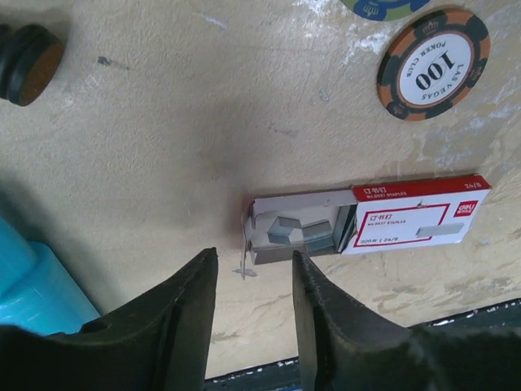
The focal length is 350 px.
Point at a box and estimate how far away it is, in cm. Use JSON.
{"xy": [405, 215], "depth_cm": 16.3}
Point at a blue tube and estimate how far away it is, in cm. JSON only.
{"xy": [19, 291], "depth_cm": 12.6}
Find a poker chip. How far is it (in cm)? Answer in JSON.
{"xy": [436, 54], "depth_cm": 11.8}
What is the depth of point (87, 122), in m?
0.11
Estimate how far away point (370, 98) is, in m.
0.13
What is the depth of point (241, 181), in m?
0.14
